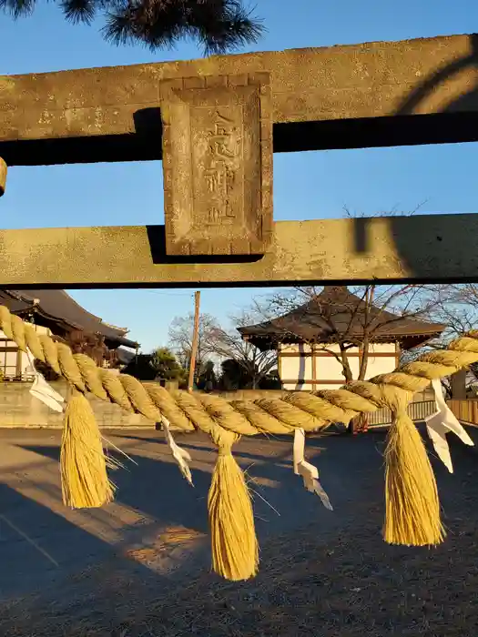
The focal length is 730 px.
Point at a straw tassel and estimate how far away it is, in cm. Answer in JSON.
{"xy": [231, 515], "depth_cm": 247.6}
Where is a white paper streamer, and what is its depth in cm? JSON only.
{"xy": [444, 427], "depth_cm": 245.5}
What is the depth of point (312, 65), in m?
2.949
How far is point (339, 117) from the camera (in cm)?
297.4
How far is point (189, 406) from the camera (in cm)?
229.4
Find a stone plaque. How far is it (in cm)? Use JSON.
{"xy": [218, 164], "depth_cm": 292.5}
